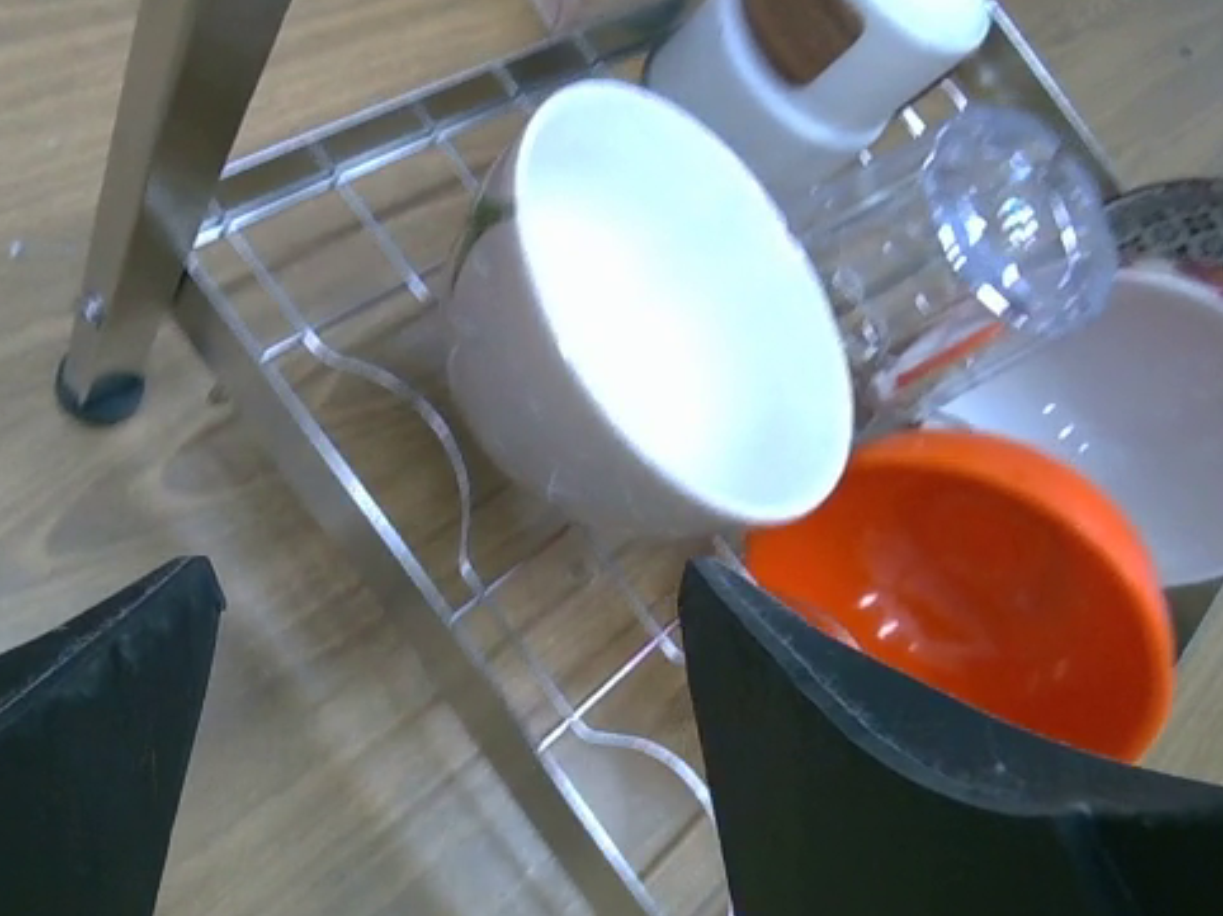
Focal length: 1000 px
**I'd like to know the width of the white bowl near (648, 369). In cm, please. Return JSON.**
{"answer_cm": 10.9}

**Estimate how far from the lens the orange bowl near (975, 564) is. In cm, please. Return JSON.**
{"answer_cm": 28.7}

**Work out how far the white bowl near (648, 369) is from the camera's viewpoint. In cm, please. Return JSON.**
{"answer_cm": 26.1}

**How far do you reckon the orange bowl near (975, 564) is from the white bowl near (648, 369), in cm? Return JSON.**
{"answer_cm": 11.6}

